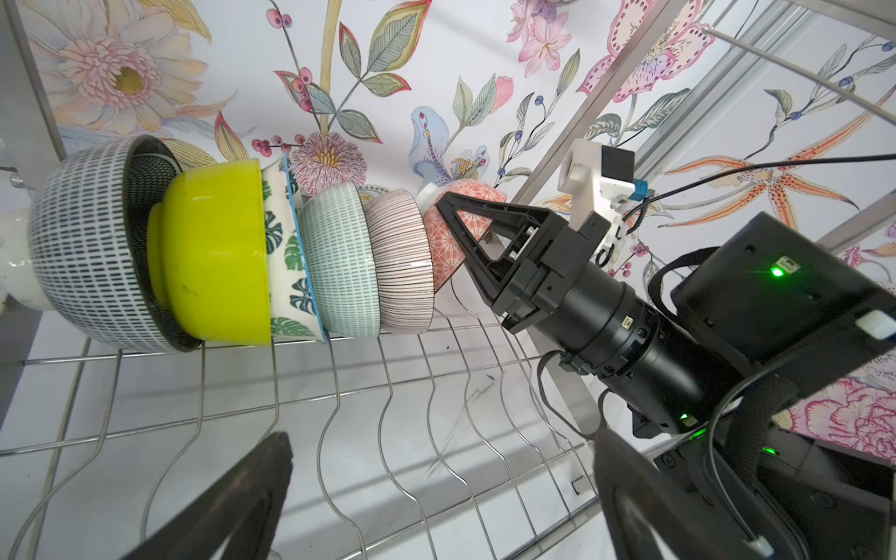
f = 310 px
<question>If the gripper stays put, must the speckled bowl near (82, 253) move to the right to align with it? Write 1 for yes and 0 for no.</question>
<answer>1</answer>
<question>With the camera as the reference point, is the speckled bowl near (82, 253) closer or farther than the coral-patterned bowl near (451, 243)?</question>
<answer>closer</answer>
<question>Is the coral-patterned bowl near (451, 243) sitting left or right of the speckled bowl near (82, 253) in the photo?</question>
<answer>right</answer>
